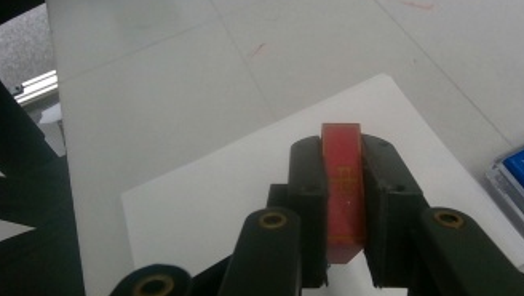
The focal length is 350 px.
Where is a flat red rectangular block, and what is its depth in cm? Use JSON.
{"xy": [342, 186], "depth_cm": 9.2}
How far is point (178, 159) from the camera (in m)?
0.176
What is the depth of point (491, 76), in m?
0.182
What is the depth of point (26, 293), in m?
0.190
